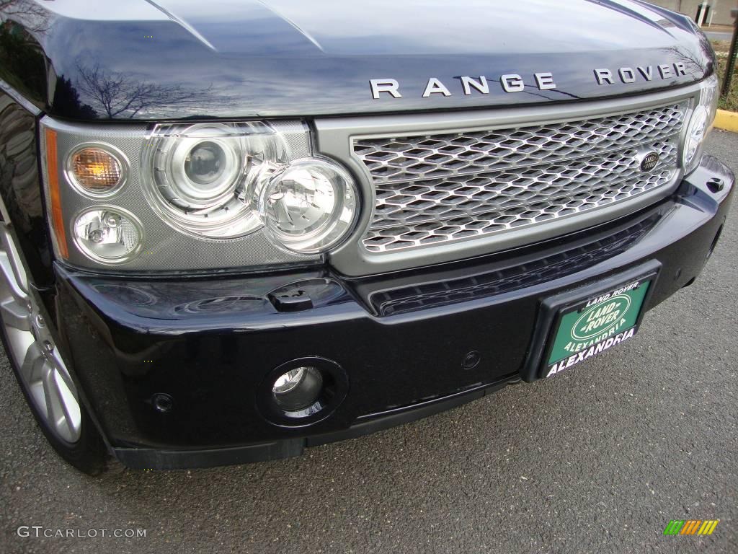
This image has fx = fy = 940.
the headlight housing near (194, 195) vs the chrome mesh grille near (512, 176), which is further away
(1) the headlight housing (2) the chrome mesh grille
(2)
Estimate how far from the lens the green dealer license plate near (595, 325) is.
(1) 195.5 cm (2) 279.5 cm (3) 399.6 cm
(1)
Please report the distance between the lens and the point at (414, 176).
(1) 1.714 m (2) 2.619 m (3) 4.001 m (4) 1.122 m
(1)
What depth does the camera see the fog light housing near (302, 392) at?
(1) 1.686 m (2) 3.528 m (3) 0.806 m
(1)
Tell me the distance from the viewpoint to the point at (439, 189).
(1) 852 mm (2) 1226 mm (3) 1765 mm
(3)
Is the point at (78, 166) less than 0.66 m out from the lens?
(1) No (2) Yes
(1)
